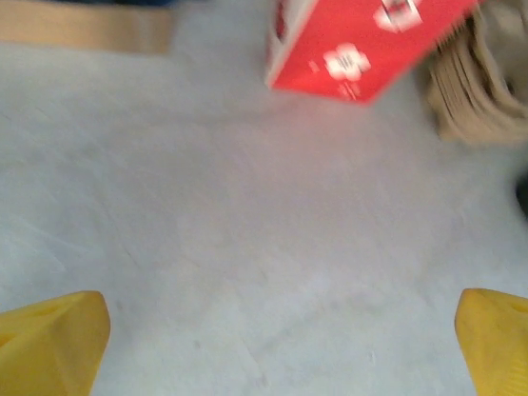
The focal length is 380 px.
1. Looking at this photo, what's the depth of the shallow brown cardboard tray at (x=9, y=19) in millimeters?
about 279 millimetres
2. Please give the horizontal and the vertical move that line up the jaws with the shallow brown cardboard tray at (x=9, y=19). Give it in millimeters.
left: 203 millimetres and up: 51 millimetres
